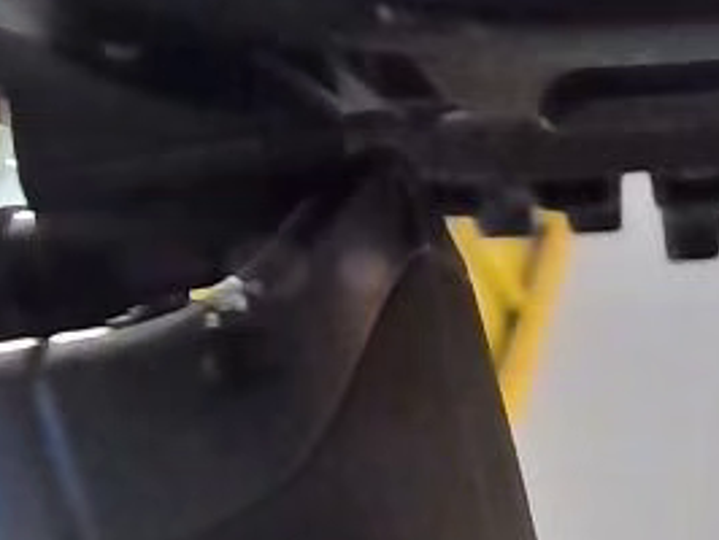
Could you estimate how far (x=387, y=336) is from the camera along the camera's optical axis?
71mm

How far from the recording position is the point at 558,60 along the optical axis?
0.061 m

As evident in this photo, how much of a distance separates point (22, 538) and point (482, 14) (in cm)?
5.1

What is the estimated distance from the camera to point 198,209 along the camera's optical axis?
7.3 cm

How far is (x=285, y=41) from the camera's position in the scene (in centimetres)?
6.6

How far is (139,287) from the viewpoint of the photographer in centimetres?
7.5

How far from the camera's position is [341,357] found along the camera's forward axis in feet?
0.218

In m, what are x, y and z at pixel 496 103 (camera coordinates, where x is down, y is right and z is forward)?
(-0.014, 0.012, 0.069)

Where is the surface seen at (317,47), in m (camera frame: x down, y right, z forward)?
(-0.017, -0.003, 0.066)

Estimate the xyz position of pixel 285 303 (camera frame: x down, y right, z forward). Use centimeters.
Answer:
(0.3, -0.5, 6.4)

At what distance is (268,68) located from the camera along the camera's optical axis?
0.232ft

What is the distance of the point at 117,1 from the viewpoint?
6.7cm

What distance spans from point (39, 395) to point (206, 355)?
0.038 feet

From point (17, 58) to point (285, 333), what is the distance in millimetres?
32

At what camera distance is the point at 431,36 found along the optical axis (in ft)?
0.201

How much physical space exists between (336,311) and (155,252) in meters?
0.018
